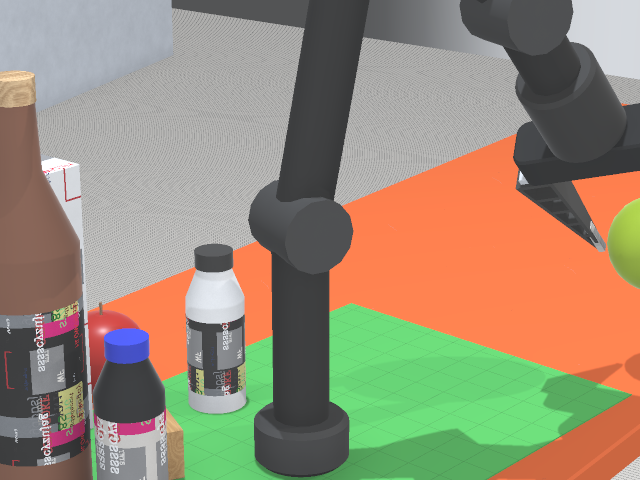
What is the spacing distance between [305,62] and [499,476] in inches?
13.01

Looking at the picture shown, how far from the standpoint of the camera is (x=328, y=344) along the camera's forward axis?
114.2 centimetres

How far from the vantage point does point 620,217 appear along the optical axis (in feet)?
4.190

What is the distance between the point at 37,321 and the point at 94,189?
11.749 ft

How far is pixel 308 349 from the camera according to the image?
1.125 metres

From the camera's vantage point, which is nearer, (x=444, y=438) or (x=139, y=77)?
(x=444, y=438)

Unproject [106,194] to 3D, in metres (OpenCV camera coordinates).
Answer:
(-0.609, -0.130, 4.544)

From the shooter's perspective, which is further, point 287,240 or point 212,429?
point 212,429

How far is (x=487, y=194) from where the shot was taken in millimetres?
1786

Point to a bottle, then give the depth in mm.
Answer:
(215,333), 1224 mm

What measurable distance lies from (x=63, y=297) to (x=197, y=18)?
599.8 centimetres

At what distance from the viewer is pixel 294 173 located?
1.089 m

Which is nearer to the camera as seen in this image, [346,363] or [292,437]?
[292,437]

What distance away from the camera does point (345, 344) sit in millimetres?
1377

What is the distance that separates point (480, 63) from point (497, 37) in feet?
16.723

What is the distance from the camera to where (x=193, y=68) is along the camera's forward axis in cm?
604.2

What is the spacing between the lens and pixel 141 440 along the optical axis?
1062mm

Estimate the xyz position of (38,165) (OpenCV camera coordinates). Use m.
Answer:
(-0.184, -0.049, 1.041)
